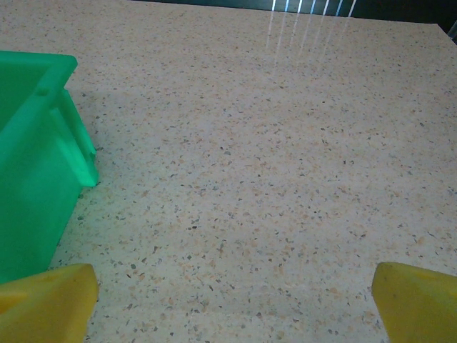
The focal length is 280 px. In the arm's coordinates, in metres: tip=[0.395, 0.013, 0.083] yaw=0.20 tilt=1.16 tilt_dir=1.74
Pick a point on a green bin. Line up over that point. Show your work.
Green bin: pixel (36, 164)
Going straight down, the gripper lands at: (223, 326)
Gap right in the image ≈ -0.097 m
Gap up in the image ≈ 0.057 m
Image right, in the arm's axes = (cos(yaw), sin(yaw)) = (cos(0.20), sin(0.20)) = (0.980, 0.199)
Image up, in the arm's axes = (-sin(yaw), cos(yaw)) = (-0.199, 0.980)
Move = gap right × image right + gap up × image up = -0.097 × (0.980, 0.199) + 0.057 × (-0.199, 0.980) = (-0.106, 0.037) m
New position = tip + move = (0.395, 0.013) + (-0.106, 0.037) = (0.289, 0.050) m
Length of the move = √((-0.106)² + 0.037²) = 0.112 m
Lined up before moving (within 0.02 m)? 0.112 ≥ 0.02, so no
